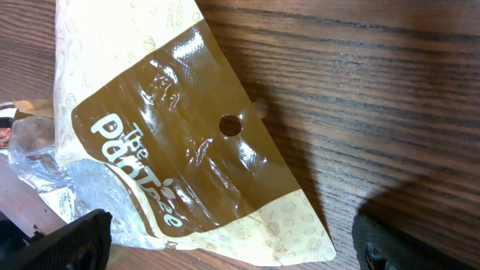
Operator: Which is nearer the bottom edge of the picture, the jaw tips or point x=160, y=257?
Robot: point x=160, y=257
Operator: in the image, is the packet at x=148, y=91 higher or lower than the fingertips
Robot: higher
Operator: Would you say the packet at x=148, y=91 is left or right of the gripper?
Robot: left
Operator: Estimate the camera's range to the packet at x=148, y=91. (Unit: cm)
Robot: 9.8 cm
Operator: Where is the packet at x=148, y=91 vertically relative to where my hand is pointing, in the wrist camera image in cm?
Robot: 4.6 cm up
